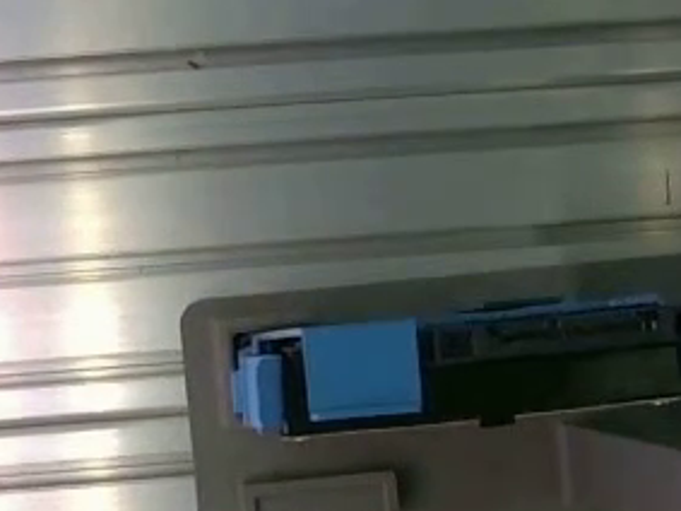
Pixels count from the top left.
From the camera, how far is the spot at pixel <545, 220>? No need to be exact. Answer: 392mm.
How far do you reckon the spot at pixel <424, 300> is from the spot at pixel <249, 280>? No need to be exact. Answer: 69mm.
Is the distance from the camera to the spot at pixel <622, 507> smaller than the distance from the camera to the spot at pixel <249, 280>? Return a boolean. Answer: True
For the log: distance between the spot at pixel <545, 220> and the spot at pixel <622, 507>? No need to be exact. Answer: 119mm.
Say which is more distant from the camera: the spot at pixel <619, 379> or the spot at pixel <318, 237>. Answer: The spot at pixel <318, 237>.
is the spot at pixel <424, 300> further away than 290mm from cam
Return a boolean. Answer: True
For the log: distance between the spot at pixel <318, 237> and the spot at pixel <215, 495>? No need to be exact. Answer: 108mm.
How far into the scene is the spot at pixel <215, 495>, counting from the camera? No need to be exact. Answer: 359mm.
